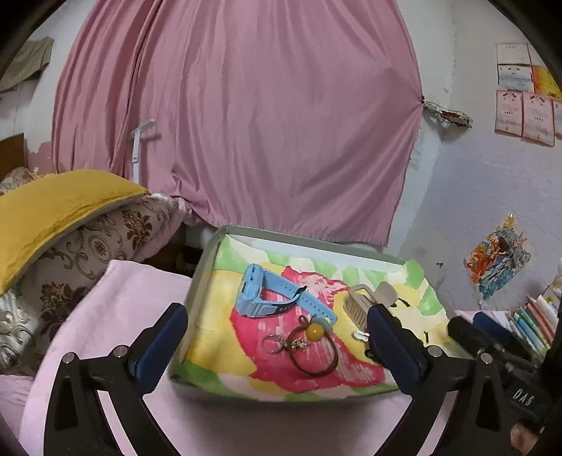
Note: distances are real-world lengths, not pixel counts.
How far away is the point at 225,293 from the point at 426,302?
310mm

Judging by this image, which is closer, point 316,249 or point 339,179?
point 316,249

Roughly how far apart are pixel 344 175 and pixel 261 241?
904 mm

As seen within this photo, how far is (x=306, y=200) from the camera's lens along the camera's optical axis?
1.139 m

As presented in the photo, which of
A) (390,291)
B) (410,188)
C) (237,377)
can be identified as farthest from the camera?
(410,188)

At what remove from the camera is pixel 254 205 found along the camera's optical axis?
1152mm

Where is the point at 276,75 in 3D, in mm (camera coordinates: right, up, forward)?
(-7, 819, 817)

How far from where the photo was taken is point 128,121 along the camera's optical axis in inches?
32.44

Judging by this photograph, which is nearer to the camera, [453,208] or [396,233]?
[453,208]

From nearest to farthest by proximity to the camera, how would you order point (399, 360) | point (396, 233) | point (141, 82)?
point (399, 360)
point (141, 82)
point (396, 233)

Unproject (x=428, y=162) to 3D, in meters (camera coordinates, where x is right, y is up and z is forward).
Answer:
(0.921, 0.502, 1.016)

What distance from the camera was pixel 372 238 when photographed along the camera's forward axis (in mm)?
1227

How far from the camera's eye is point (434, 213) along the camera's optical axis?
1.032m

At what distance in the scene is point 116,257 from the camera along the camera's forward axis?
45.7 cm

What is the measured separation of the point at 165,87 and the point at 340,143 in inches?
38.92

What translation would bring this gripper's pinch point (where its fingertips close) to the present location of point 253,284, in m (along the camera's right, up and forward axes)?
(-0.021, -0.002, 0.062)

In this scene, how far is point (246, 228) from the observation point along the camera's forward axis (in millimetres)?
322

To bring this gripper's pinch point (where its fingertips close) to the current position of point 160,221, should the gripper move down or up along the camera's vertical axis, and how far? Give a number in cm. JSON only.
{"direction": "up", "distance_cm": 12.1}

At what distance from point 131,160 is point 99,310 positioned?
115.0 cm

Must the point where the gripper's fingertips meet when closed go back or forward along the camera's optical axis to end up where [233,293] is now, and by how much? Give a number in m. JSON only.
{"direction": "forward", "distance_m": 0.103}

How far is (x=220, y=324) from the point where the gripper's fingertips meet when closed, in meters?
0.089

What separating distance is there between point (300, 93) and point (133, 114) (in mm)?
912

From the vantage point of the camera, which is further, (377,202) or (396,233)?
(396,233)

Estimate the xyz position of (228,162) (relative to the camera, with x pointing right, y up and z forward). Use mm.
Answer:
(-254, 424, 1042)

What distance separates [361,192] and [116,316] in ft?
3.849

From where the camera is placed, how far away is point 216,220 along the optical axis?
45.88 inches

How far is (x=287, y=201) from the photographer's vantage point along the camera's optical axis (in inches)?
45.01
